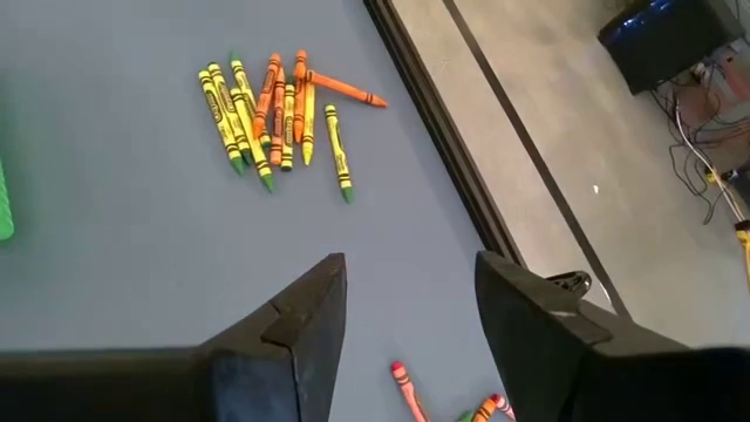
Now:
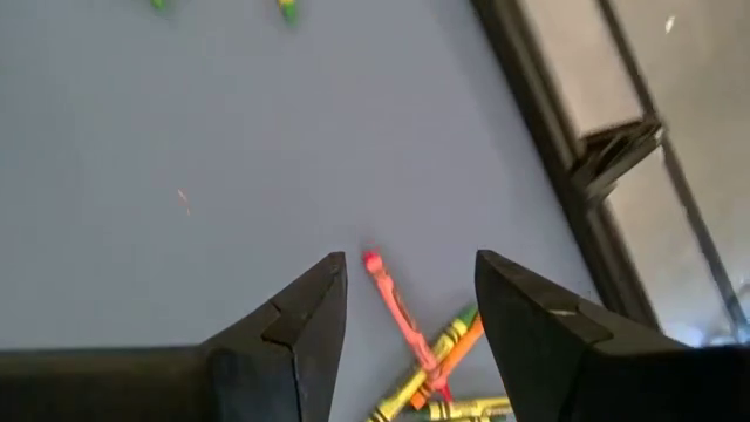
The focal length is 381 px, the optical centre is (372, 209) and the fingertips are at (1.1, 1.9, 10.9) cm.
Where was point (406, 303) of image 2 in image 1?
[424, 407]
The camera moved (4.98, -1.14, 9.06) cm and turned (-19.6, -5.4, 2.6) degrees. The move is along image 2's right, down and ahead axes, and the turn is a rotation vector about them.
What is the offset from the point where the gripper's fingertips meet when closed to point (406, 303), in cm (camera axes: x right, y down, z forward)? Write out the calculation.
In image 1: (424, 407)
Lens distortion: small
Without the rotation = (424, 407) rotated by (19.6, 5.4, -2.6) degrees = (459, 260)
Parallax in x = 459 - 406 = 53 px
Pixels from centre = 459 - 372 = 87 px
Depth = (focal length * move right - pixels from centre * move ahead) / parallax = (381 * 4.98 - 87 * 9.06) / 53 = (1897.38 - 788.22) / 53 = 1109.16 / 53 = 20.9 cm
Right of the camera = (x - centre x) * depth / focal length = (406 - 372) * 20.9 / 381 = 1.9 cm
Down from the camera = (y - centre y) * depth / focal length = (303 - 209) * 20.9 / 381 = 5.2 cm
From the fingertips = (right, down, depth) - fingertips = (1.9, 5.2, 20.9) - (1.1, 1.9, 10.9) = (0.8, 3.3, 10.0) cm
Is that point where the fingertips would close? no
